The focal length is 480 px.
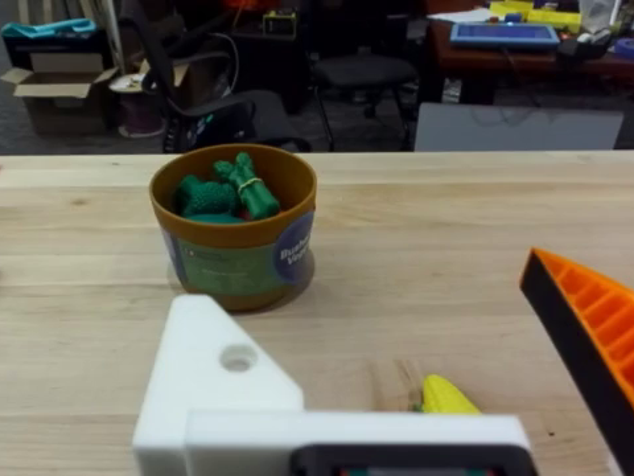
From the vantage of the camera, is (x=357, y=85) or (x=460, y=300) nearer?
(x=460, y=300)

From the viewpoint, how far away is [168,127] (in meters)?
1.737

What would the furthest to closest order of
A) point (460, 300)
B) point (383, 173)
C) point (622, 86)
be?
1. point (622, 86)
2. point (383, 173)
3. point (460, 300)

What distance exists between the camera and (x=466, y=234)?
518 millimetres

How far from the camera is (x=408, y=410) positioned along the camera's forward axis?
34.7 cm

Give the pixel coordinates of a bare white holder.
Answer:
(215, 377)

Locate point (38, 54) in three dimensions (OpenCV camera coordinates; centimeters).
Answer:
(-159.8, -105.1, 271.3)

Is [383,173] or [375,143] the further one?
[375,143]

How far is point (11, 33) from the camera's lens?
2682 mm

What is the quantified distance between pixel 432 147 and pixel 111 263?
139.6 centimetres

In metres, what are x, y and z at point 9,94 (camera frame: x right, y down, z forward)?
(-2.049, -0.956, 3.139)

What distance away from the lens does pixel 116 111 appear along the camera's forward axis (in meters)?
2.813

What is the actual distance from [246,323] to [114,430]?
0.129 metres

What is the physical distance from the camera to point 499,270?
46.9 centimetres

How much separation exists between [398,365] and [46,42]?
10.015ft

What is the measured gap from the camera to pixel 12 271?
1.491 feet

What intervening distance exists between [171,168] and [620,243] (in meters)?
0.456

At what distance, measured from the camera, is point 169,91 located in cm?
159.5
